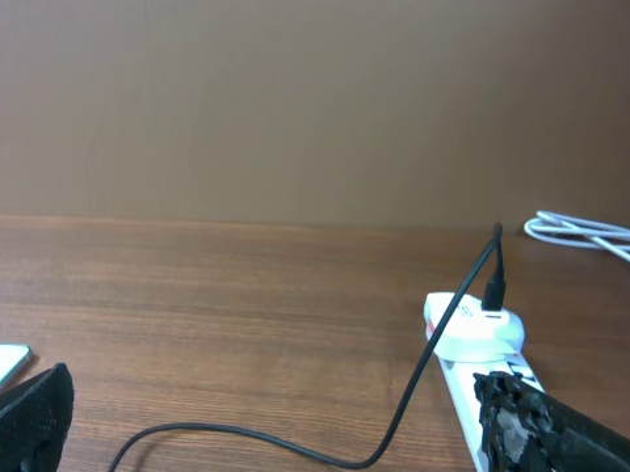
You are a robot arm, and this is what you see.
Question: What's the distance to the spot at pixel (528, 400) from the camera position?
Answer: 8.3 cm

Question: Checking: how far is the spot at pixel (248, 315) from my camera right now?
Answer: 42.9 cm

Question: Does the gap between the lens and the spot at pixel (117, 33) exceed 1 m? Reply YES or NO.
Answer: NO

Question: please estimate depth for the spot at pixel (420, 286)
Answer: 49.7 cm

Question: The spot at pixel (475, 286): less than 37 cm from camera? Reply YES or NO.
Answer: NO

